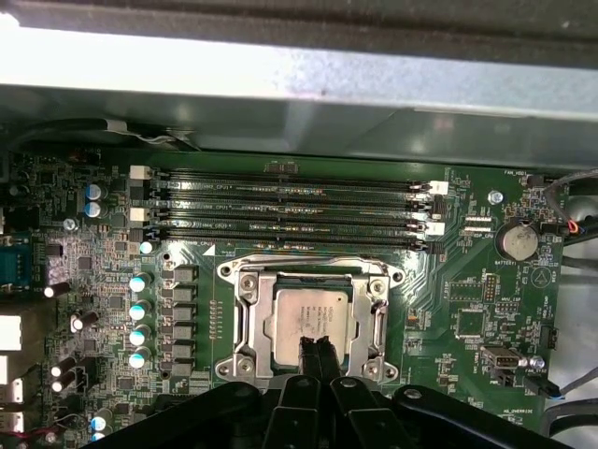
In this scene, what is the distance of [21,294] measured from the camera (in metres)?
0.195

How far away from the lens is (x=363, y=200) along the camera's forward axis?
0.660 ft

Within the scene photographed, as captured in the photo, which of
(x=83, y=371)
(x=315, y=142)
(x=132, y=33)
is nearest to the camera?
(x=132, y=33)

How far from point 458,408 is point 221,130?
0.436ft

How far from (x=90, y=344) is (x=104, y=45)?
19.9 centimetres

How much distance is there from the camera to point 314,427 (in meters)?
0.086

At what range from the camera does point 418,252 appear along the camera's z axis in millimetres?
205

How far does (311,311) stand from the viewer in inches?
7.85

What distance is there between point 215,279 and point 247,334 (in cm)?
3.5

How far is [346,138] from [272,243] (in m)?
0.076

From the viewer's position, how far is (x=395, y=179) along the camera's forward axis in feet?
0.661

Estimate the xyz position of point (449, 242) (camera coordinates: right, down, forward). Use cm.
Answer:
(8.6, 0.6, 20.8)

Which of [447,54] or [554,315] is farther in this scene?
[554,315]

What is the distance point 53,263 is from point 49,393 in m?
0.074

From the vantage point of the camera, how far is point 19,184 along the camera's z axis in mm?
191

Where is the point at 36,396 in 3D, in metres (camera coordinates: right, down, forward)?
(-0.143, 0.090, 0.200)

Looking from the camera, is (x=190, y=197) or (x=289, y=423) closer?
(x=289, y=423)

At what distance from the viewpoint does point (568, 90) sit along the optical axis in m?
0.051

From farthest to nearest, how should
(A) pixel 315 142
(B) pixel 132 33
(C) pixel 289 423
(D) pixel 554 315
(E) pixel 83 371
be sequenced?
1. (D) pixel 554 315
2. (E) pixel 83 371
3. (A) pixel 315 142
4. (C) pixel 289 423
5. (B) pixel 132 33

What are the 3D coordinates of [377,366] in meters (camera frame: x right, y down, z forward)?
(0.045, 0.075, 0.206)

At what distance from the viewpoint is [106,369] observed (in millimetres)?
205

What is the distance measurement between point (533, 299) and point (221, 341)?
182 millimetres
